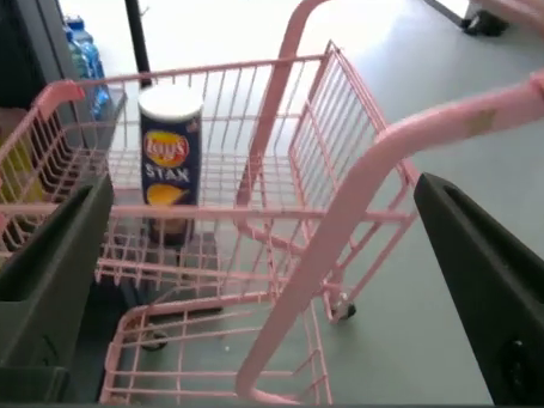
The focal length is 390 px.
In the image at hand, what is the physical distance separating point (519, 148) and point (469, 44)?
113.9 centimetres

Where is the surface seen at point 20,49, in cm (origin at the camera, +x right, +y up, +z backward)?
(-35.9, 22.1, -52.0)

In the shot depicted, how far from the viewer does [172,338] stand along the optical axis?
88.8cm

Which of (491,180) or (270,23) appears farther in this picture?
(270,23)

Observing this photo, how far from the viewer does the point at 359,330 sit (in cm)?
106.6

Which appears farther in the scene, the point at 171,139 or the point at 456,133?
the point at 171,139

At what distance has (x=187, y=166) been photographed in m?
0.424

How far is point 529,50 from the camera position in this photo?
2.528 metres

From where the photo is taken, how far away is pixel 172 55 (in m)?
2.355

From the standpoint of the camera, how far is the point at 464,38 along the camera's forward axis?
2.602m

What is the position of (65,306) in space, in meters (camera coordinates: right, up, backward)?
(-0.047, -0.023, -0.085)

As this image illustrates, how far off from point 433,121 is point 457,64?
7.925ft

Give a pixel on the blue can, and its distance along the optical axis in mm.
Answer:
(169, 152), 407 mm

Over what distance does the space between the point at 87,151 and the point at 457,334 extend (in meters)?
0.997

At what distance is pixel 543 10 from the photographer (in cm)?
33.7

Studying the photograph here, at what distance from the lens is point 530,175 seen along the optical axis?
1.623 meters

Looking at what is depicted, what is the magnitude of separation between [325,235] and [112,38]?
2627 millimetres
